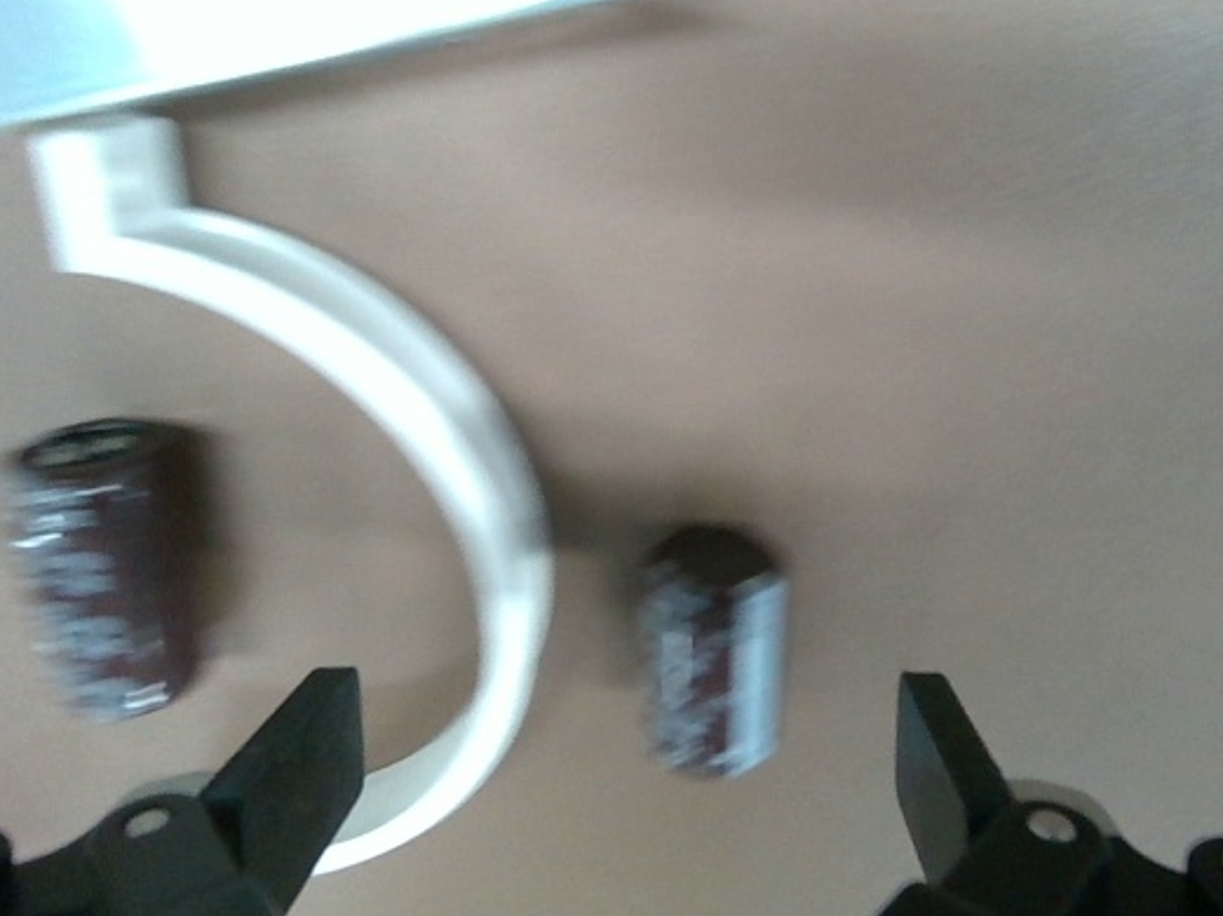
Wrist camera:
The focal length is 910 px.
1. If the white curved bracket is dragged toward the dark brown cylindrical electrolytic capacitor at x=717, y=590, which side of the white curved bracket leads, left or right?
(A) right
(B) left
A
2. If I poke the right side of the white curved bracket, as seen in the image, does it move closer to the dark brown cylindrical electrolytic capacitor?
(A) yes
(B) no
B
